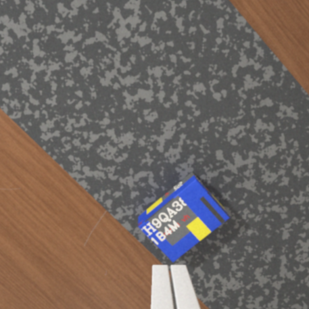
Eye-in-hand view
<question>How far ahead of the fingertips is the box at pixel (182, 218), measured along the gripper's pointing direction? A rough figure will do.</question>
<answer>0.17 m</answer>
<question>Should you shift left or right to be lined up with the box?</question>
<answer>right</answer>
